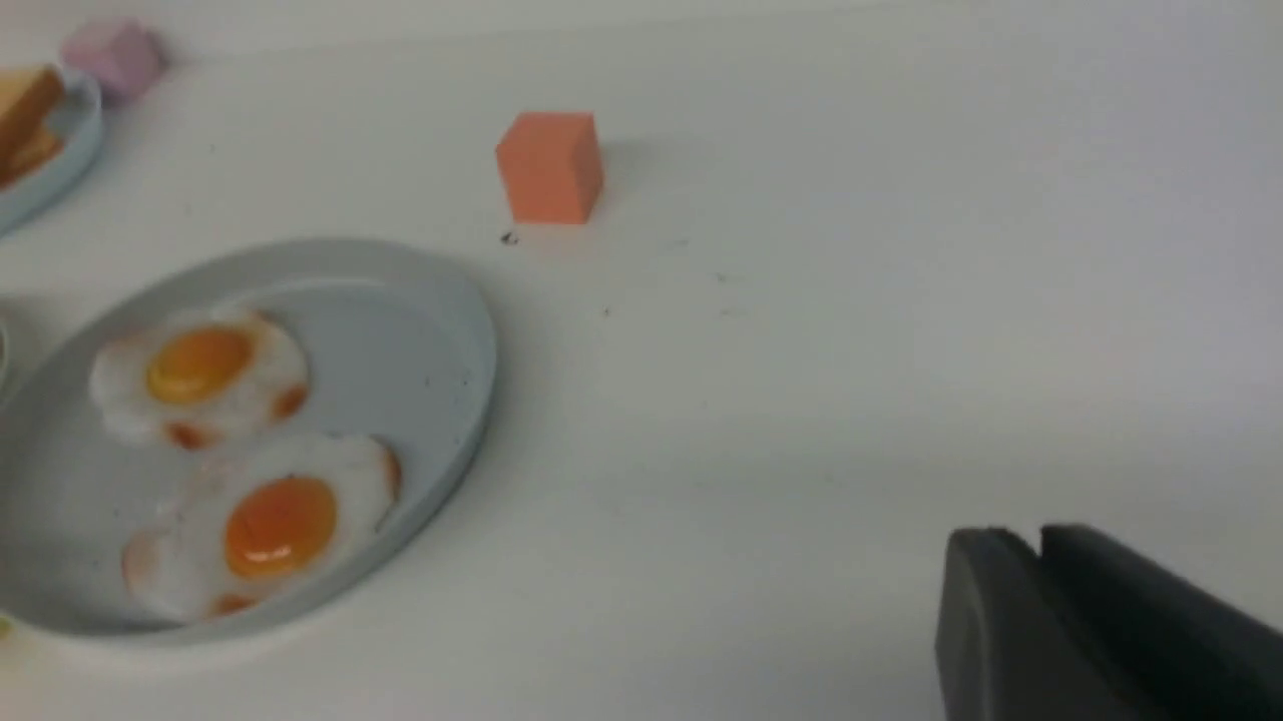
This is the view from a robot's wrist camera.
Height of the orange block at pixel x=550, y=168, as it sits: 38 mm
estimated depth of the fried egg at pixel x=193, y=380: 353 mm
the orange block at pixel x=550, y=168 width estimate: 47 mm
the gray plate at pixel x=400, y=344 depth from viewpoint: 366 mm
